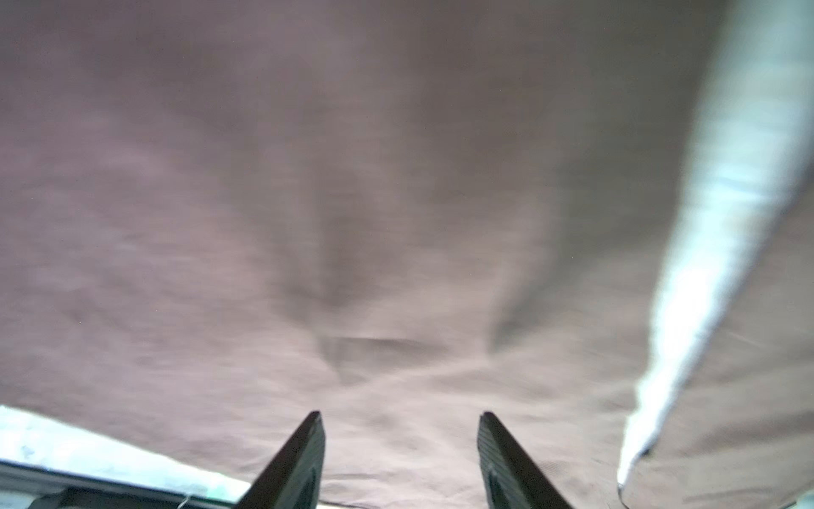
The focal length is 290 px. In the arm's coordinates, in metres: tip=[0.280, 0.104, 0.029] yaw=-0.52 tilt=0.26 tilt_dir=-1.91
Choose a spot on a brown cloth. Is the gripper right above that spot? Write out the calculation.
Brown cloth: at (337, 207)
Where the gripper would land: (395, 364)
Gap right in the image ≈ -0.013 m
Gap up in the image ≈ 0.066 m
Image right, in the arm's axes = (cos(yaw), sin(yaw)) = (cos(-0.52), sin(-0.52)) = (0.868, -0.497)
Image up, in the arm's axes = (-sin(yaw), cos(yaw)) = (0.497, 0.868)
Move = gap right × image right + gap up × image up = -0.013 × (0.868, -0.497) + 0.066 × (0.497, 0.868) = (0.022, 0.064) m
New position = tip + move = (0.280, 0.104) + (0.022, 0.064) = (0.302, 0.168) m
Distance to move = √(0.022² + 0.064²) = 0.068 m
Lined up (within 0.02 m)? 0.068 ≥ 0.02, so no
